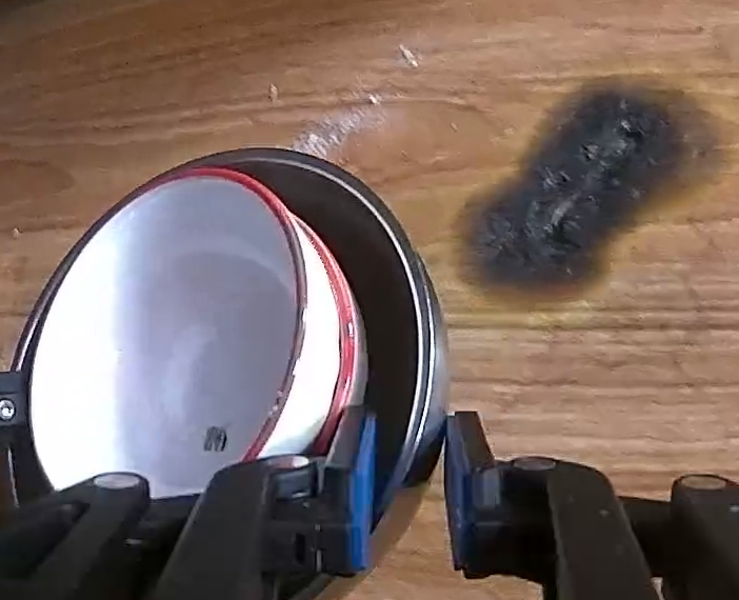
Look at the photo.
[request] Estimate the distance between the camera and the spot at (104, 547). (in cm)
[reply] 7.6
[request] Range to the spot at (681, 323)? (in cm)
[reply] 20.5
[request] Of the two, the spot at (498, 212) and the spot at (306, 132), which is closest to the camera?
[reply] spot at (498, 212)
[request] how much farther is the spot at (353, 156) compared to the spot at (627, 472)
(in cm)
[reply] 7.5
[request] How far do you reckon the spot at (104, 547) is from the spot at (306, 132)? (in cm)
[reply] 22.7
[request] Is the spot at (325, 194) in excess of 34 centimetres from the lens? True or false?
[reply] False.
[request] Based on this photo, what's the distance between the spot at (325, 194) and the spot at (498, 212)? (in cm)
[reply] 9.4
[request] What distance is there between the spot at (353, 156) and the spot at (627, 472)? (in cm)
[reply] 14.3
